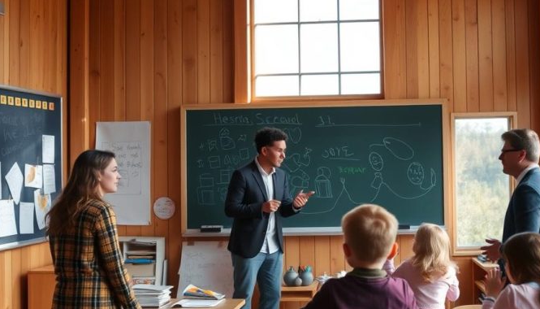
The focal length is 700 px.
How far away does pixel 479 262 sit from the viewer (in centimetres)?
553

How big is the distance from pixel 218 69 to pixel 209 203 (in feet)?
3.79

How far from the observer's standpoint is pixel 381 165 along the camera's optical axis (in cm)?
581

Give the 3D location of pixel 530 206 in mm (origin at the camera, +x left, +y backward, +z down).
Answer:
(-1236, -3270, 244)

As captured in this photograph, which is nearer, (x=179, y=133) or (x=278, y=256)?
(x=278, y=256)

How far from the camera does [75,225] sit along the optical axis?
124 inches

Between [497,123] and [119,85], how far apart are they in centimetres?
326

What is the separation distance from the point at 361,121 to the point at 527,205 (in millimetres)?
2651

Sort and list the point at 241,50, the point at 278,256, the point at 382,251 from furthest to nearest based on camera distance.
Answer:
the point at 241,50, the point at 278,256, the point at 382,251

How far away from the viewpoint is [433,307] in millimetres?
3278

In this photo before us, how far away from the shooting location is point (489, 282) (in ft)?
9.27

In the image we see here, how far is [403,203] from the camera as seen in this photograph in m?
5.77

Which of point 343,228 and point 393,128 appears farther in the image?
point 393,128

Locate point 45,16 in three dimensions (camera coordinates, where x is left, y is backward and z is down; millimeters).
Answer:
(1840, -5928, -1131)

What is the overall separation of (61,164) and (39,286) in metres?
1.07

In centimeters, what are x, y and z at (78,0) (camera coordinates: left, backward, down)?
(167, -628, -134)

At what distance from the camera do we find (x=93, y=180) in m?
3.22

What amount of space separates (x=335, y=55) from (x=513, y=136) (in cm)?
280

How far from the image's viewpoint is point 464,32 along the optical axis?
580cm

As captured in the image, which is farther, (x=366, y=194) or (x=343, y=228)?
(x=366, y=194)

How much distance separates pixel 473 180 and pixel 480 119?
505 mm

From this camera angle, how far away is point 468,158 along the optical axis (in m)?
5.80

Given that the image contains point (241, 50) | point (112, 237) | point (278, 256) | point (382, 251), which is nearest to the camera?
point (382, 251)
